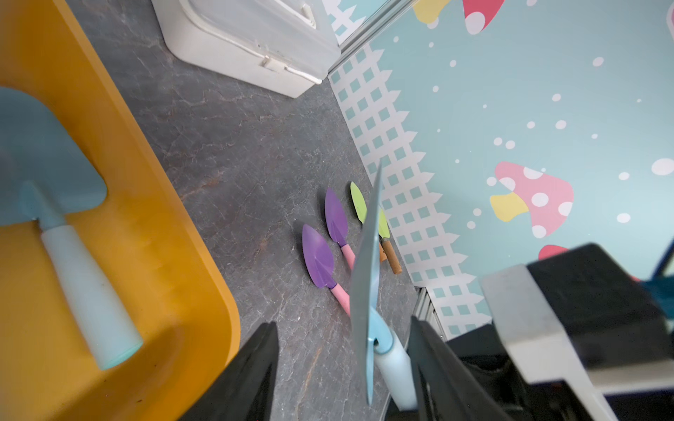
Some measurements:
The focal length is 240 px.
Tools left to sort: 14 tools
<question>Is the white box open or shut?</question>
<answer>Shut</answer>
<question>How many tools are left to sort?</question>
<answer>14 tools</answer>
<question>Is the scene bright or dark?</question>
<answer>Bright</answer>
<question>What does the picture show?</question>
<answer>A gripper holds a blue spatula-like tool over a dark marbled surface with an orange bin, a white box and small purple and green shovels, beside a mushroom-patterned wall.</answer>
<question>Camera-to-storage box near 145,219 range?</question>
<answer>20.1 cm</answer>
